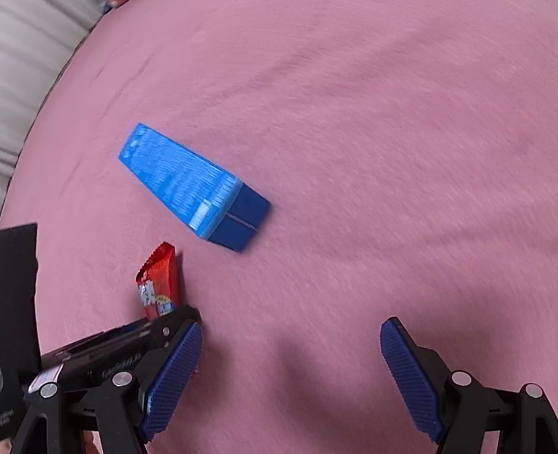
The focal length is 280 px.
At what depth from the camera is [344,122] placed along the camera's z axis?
0.203 metres

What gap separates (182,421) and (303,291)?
6.41 inches

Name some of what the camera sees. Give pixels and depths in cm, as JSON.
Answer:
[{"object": "red wrapper", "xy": [160, 280], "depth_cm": 20.5}, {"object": "bedspread", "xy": [383, 124], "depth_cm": 18.9}, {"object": "blue box", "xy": [192, 183], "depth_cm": 19.0}]

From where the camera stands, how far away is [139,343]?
0.124 m

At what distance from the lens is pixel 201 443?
0.179m

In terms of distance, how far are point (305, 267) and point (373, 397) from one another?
0.098 metres

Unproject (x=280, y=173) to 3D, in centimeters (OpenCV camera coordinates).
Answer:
(0.1, -4.1, 21.4)

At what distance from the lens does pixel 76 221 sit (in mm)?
356

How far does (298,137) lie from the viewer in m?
0.216

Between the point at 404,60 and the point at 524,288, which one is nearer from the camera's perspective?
the point at 524,288

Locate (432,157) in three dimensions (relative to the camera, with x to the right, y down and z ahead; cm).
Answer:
(10.5, -5.0, 16.8)

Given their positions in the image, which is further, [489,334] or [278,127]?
[278,127]

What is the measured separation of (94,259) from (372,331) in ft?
1.085

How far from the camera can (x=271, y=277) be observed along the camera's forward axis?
195 millimetres

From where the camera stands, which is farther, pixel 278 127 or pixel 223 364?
pixel 278 127

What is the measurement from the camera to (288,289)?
7.37 inches

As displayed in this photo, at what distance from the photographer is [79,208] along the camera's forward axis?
361mm

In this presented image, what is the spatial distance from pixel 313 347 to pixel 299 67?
242 mm
